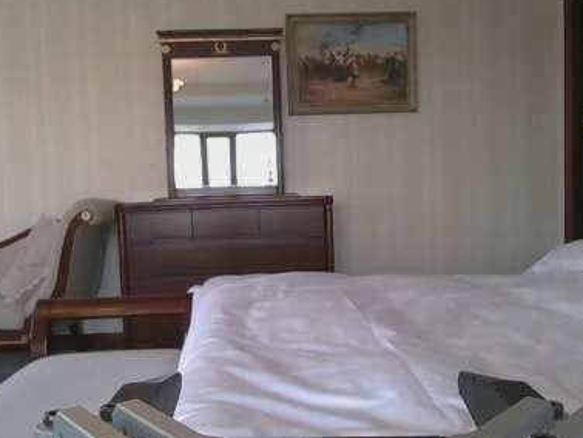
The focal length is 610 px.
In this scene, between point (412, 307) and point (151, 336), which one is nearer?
point (412, 307)

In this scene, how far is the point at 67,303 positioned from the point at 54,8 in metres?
2.520

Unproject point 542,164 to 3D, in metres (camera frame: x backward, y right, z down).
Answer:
(-3.894, 1.596, -0.346)

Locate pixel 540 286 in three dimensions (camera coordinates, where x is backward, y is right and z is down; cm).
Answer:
(-141.0, 58.0, 15.7)

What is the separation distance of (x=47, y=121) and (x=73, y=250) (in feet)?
3.550

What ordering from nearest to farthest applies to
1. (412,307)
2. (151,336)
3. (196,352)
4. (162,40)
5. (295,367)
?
(295,367)
(196,352)
(412,307)
(151,336)
(162,40)

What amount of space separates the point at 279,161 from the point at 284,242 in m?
0.645

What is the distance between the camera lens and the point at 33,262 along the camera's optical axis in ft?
10.424

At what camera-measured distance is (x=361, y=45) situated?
377.9 cm

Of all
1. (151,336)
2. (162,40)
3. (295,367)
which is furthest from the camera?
(162,40)

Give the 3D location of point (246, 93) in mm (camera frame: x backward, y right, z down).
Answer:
(-3701, -273, -753)

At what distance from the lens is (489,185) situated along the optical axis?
12.695ft

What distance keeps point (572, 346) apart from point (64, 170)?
3.352m

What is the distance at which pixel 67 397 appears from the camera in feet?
4.187

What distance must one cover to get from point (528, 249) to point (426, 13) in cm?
161.9

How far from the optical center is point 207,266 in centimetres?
325.9

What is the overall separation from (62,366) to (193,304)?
38.3cm

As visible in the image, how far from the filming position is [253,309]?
129.8cm

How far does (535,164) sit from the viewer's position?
3890 millimetres

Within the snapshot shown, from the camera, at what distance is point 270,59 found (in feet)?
12.164

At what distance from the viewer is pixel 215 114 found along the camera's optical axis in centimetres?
368.9

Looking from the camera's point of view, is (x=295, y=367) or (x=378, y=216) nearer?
(x=295, y=367)

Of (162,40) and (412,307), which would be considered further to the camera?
(162,40)
